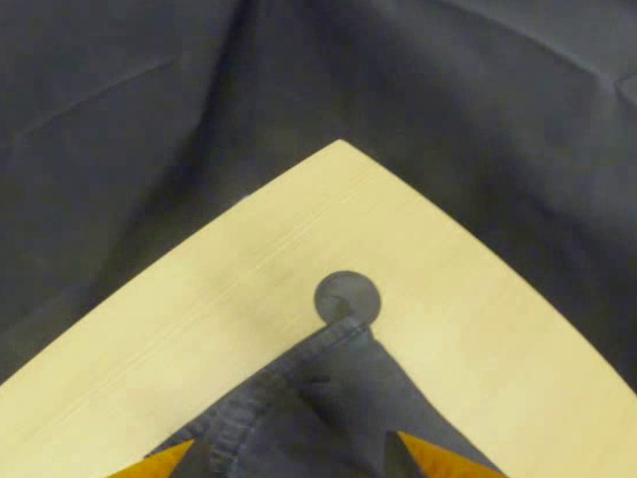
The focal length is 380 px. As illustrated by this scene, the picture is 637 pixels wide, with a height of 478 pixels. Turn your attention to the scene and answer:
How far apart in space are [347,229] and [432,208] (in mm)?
120

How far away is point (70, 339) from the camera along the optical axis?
34.2cm

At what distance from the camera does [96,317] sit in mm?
354

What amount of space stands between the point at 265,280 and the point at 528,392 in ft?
1.05

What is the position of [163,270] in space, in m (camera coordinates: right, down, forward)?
(-0.172, 0.038, 0.385)

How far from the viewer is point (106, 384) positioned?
322 mm

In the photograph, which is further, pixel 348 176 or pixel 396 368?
pixel 348 176

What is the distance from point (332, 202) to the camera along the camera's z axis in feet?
1.48

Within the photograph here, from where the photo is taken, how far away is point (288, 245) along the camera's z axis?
0.41 m

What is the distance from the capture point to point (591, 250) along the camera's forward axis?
1.596 feet

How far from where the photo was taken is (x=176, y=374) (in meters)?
0.33

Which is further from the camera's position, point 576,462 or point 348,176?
point 348,176

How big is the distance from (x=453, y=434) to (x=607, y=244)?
422mm

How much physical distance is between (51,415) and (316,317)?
342 millimetres

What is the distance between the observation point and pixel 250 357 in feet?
1.12

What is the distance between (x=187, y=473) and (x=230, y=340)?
0.783ft

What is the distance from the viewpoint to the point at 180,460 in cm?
11.5

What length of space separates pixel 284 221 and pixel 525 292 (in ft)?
1.00

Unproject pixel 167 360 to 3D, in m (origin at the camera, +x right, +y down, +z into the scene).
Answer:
(-0.153, 0.138, 0.335)

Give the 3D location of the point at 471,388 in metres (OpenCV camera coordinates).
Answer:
(0.158, 0.165, 0.323)

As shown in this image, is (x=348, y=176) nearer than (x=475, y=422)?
No
